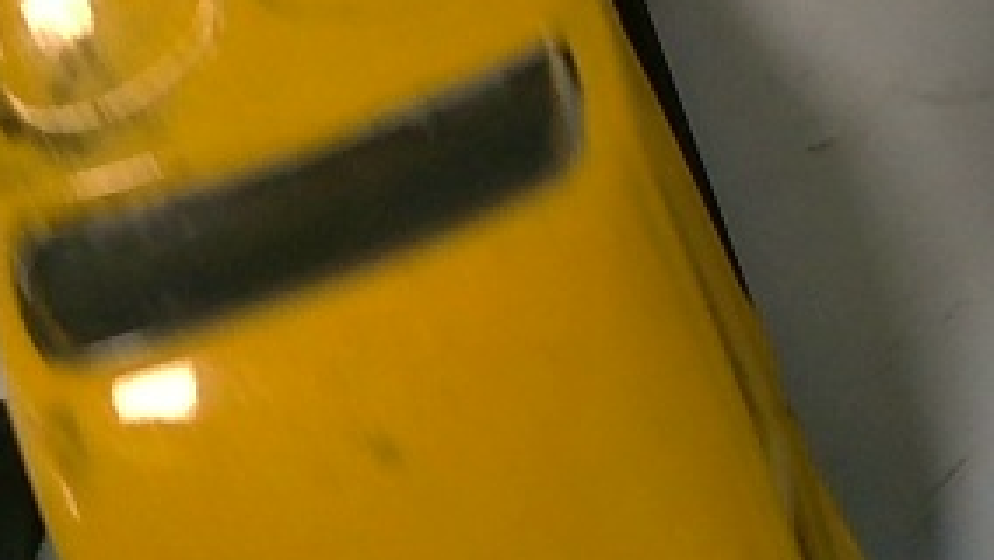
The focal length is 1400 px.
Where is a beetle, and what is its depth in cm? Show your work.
Location: (341, 306)
Edges: (18, 426), (700, 193)
Size in the image = √((700 − 18)² + (426 − 193)²) = 721 px
Real size ≈ 4.1 cm
Depth = focal length × real size / size in the image = 1400 × 4.1 / 721 = 8.0 cm
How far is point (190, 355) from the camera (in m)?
0.076
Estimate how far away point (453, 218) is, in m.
0.075
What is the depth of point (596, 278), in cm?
7.5
